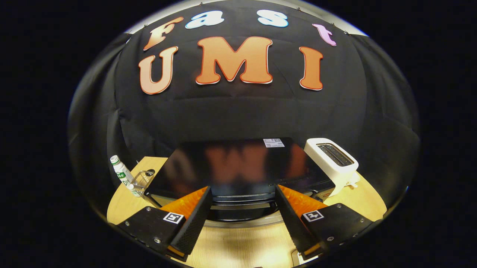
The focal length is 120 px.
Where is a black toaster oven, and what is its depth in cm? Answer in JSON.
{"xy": [238, 168], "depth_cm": 20.3}
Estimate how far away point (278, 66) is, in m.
0.450
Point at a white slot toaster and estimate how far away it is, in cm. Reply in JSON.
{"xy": [331, 159], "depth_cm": 25.6}
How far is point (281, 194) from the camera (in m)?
0.118
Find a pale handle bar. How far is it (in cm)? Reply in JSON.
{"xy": [242, 205], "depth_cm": 13.3}
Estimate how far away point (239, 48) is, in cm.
39.9
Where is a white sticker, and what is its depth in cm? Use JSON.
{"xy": [274, 142], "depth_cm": 29.3}
